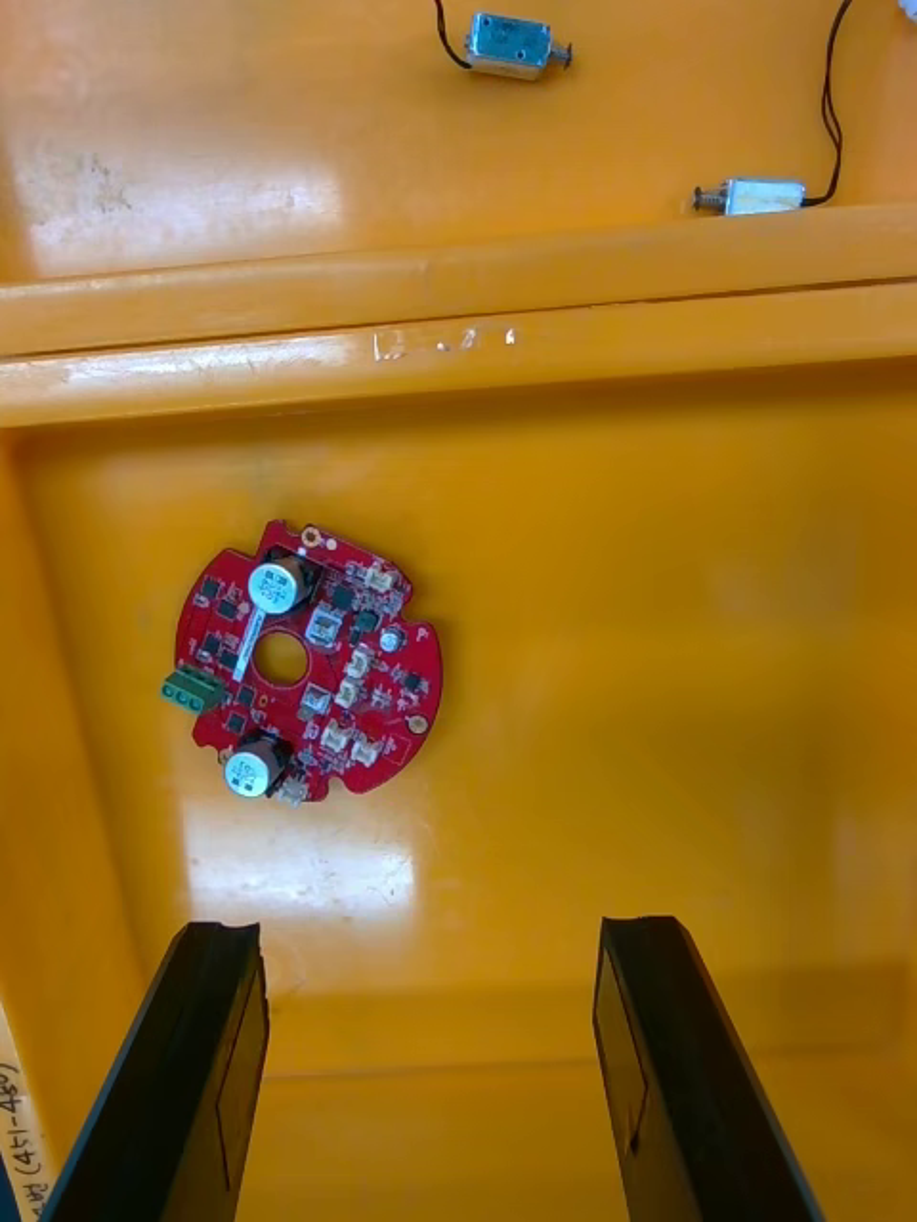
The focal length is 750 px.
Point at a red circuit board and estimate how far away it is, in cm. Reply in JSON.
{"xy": [396, 707], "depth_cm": 24.3}
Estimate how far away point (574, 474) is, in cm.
23.5
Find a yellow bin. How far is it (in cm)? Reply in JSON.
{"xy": [663, 541], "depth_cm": 24.0}
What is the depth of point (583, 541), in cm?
24.1
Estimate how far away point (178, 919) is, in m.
0.288
